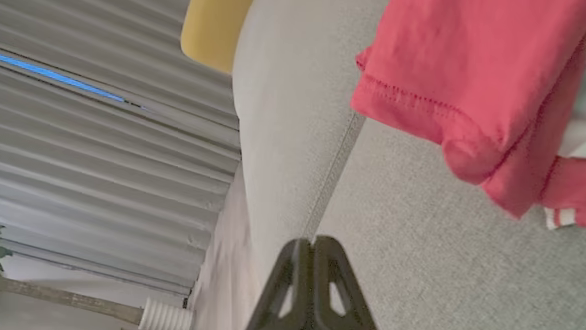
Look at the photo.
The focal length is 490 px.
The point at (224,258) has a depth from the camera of 3125 millimetres.
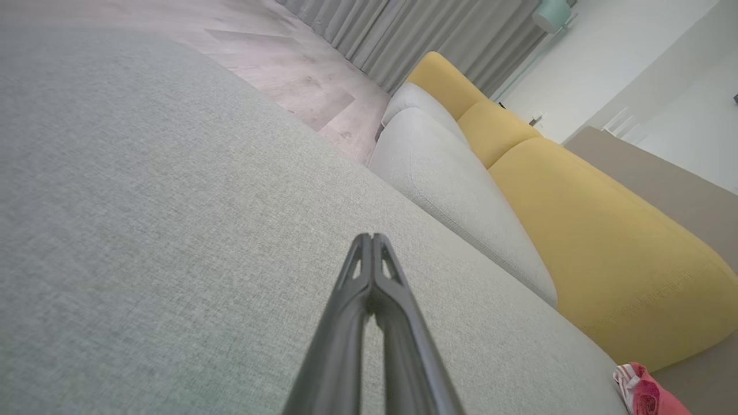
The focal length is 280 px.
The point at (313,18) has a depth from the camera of 3098 millimetres.
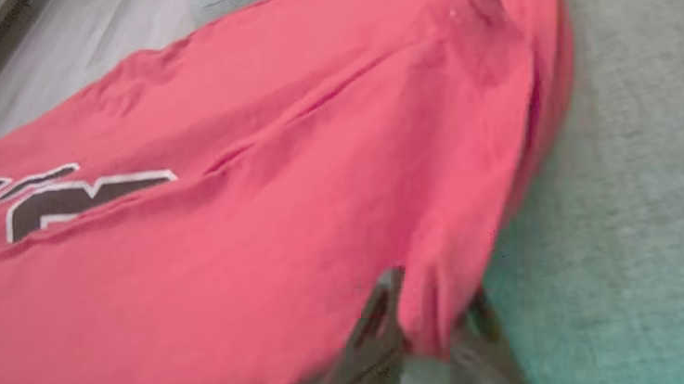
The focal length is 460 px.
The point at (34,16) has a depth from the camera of 2557 millimetres.
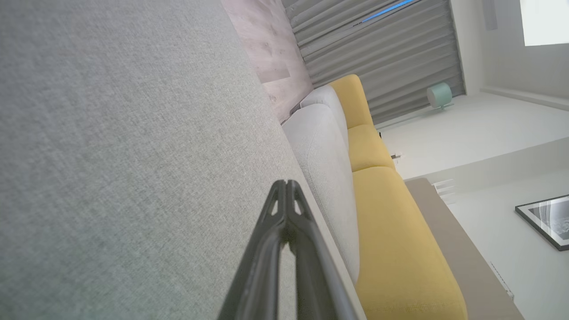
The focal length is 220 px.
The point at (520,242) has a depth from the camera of 1257 millimetres.
